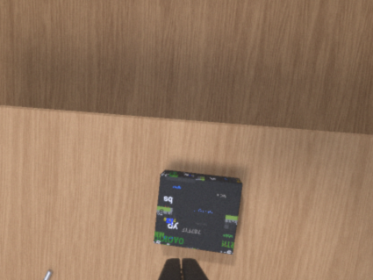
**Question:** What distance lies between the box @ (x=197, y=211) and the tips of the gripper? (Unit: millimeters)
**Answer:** 131 millimeters

